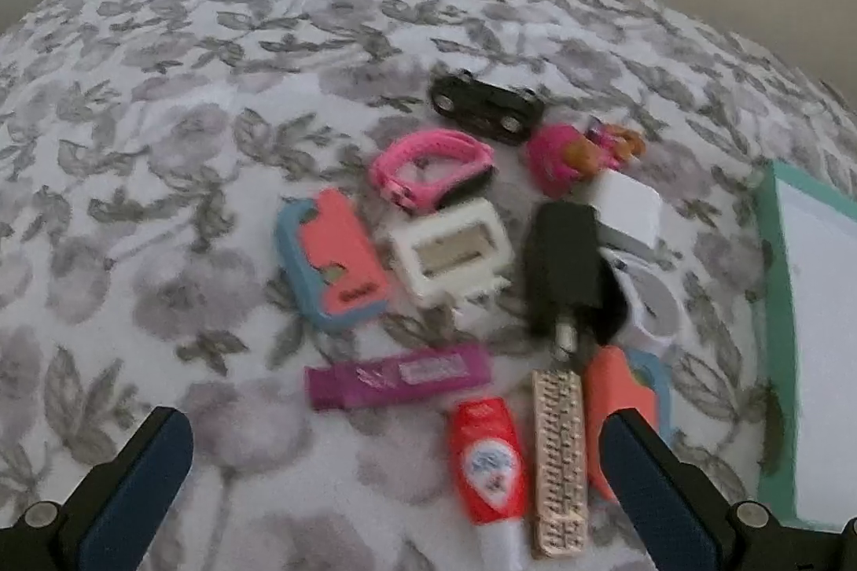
Who's closer to the camera, the gold patterned bar or the black toy car? Tell me briefly.
The gold patterned bar, I think.

Looking at the picture, what's the actual width of the purple tube located at (399, 379)? Round it. Tell me briefly.
Looks like 2 cm.

How long is the purple tube located at (399, 379) physically? Round it. Tell me briefly.
My estimate is 8 cm.

What's the z-distance of the black charger from the camera? Round it. Tell me briefly.
20 cm, roughly.

Between the red tube located at (490, 469) and the purple tube located at (399, 379), what's closest to the camera? Tell me briefly.
Looks like the red tube.

Please give distance of the red tube located at (490, 469) from the gold patterned bar located at (560, 462). Round it. Tell me briefly.
Approximately 3 cm.

